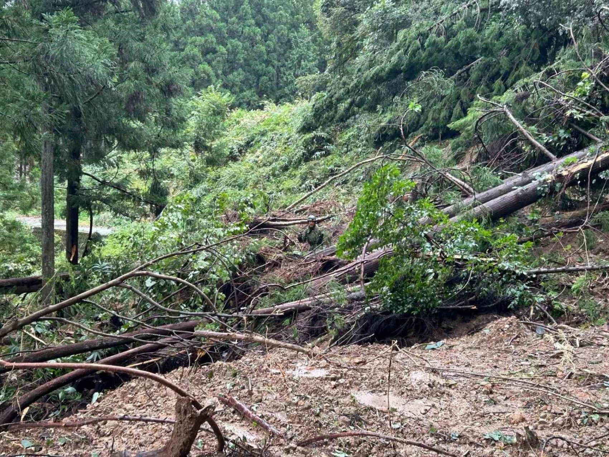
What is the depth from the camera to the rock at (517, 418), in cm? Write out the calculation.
Edge pixels: (508, 421), (524, 414)
Physical size across the line of sight ≈ 8.8 cm
Size in the image = √((524 - 508)² + (421 - 414)²) = 17 px
Focal length ≈ 490 px
Depth = focal length × physical size / size in the image = 490 × 8.8 / 17 = 253.6 cm
